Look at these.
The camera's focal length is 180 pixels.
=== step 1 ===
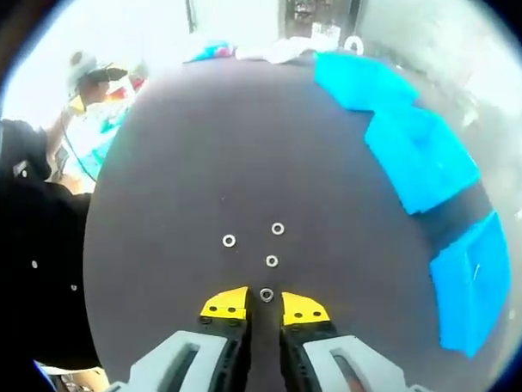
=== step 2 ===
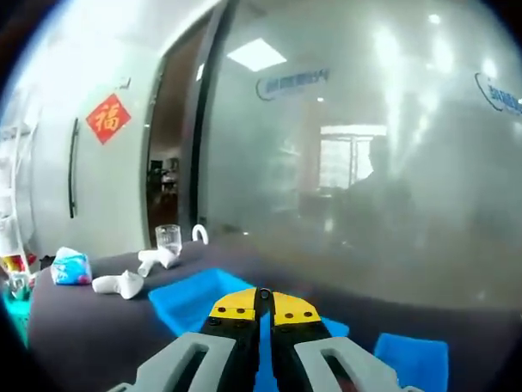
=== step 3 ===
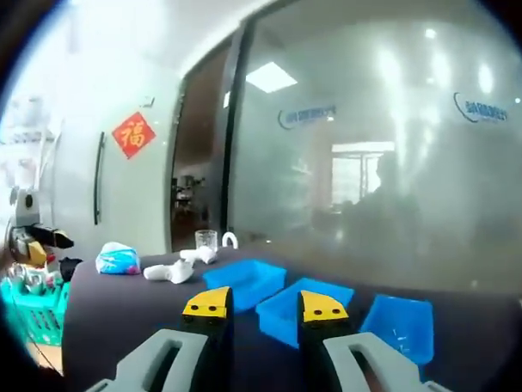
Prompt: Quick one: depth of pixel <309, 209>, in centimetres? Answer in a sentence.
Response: Looking through the camera, pixel <309, 209> is about 59.0 cm away.

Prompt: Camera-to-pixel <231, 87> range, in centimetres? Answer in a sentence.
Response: Pixel <231, 87> is at a depth of 87.3 cm.

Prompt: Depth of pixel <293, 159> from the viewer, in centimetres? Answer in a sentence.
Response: The depth of pixel <293, 159> is 63.3 cm.

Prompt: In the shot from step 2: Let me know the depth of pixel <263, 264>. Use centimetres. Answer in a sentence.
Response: The photo places pixel <263, 264> at a depth of 49.5 cm.

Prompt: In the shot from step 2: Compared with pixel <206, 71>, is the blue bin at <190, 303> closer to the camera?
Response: Yes.

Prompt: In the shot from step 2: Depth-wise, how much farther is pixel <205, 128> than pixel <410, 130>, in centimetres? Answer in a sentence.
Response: Taking pixel <410, 130> as the reference, pixel <205, 128> is farther away by 45.0 cm.

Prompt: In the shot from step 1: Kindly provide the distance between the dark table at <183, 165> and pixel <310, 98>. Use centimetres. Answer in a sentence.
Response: From the dark table at <183, 165> to pixel <310, 98> it is 19.4 cm.

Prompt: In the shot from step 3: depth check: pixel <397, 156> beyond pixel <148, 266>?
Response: No.

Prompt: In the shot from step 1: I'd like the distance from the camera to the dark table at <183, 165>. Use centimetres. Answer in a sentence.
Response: From where the picture was taken, the dark table at <183, 165> is about 17.6 cm away.

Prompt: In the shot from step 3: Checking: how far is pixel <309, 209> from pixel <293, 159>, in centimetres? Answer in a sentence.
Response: The real-world distance between pixel <309, 209> and pixel <293, 159> is approximately 18.5 cm.

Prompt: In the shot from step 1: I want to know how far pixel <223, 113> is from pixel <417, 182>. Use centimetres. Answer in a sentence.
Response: The distance from pixel <223, 113> to pixel <417, 182> is 23.0 cm.

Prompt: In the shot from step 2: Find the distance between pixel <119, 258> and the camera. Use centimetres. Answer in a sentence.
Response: Pixel <119, 258> lies at roughly 40.7 cm from the camera.

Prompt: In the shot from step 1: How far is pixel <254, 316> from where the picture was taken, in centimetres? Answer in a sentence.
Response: The depth of pixel <254, 316> is 10.8 cm.

